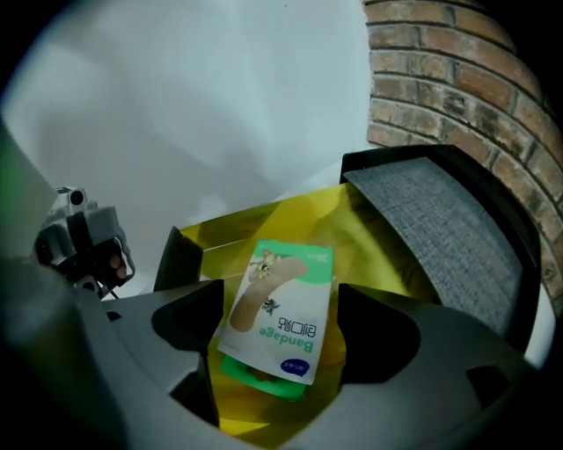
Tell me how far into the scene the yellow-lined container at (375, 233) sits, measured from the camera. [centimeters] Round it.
12 centimeters
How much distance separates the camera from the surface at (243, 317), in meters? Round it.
0.09 meters
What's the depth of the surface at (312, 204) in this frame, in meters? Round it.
0.13 meters
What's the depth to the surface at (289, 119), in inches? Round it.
8 inches
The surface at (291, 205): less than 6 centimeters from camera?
nope
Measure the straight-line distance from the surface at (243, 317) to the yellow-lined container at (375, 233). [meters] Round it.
0.15 meters
